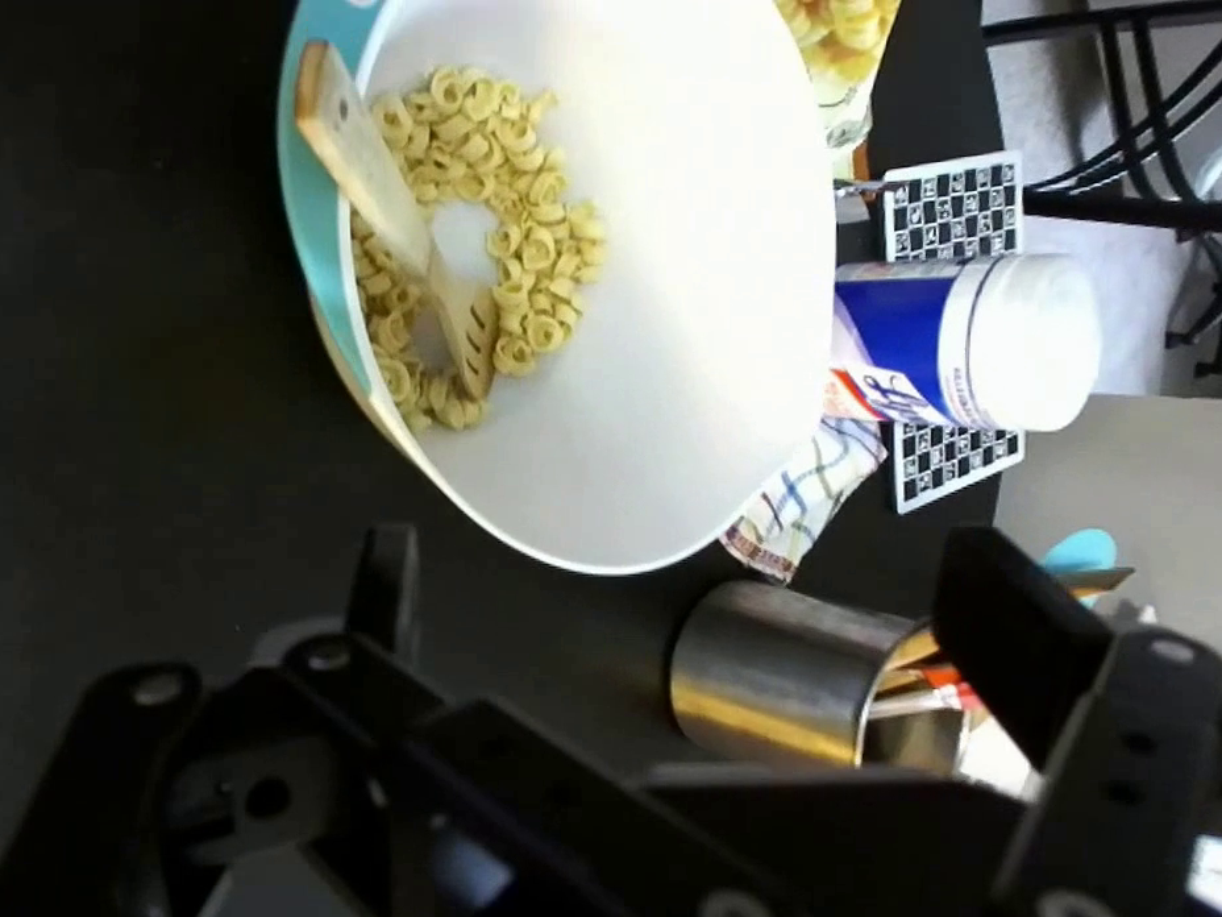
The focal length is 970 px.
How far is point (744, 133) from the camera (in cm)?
45.5
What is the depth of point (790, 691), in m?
0.603
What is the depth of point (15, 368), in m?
0.404
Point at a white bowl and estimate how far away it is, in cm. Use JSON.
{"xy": [623, 452], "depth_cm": 49.8}
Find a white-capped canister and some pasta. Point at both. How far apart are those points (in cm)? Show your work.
White-capped canister: pixel (968, 333), depth ≈ 56.2 cm
Pasta: pixel (460, 127), depth ≈ 46.6 cm
Offset in the image plane ≈ 30.3 cm
Depth offset = 56.2 - 46.6 = 9.6 cm
Straight-line distance = √(offset in the image plane² + depth offset²) = √(30.3² + 9.6²) = 31.8 cm
